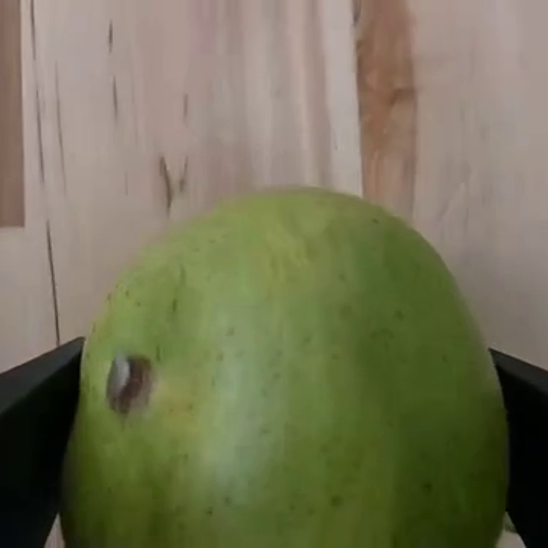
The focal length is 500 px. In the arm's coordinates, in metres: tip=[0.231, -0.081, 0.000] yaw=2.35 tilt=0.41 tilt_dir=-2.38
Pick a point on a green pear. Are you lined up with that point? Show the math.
Green pear: pixel (282, 379)
Spot straight below the gripper: (286, 364)
Gap right in the image: about -0.006 m
Gap up in the image: about 0.003 m
Image right, in the arm's axes = (cos(yaw), sin(yaw)) = (cos(2.35), sin(2.35)) = (-0.703, 0.711)
Image up, in the arm's axes = (-sin(yaw), cos(yaw)) = (-0.711, -0.703)
Move = gap right * image right + gap up * image up = -0.006 * (-0.703, 0.711) + 0.003 * (-0.711, -0.703) = (0.002, -0.006) m
Goal = tip + move = (0.231, -0.081) + (0.002, -0.006) = (0.233, -0.087) m
Distance to move = sqrt(0.002^2 + (-0.006)^2) = 0.006 m
Lined up (within 0.02 m)? 0.006 < 0.02, so yes
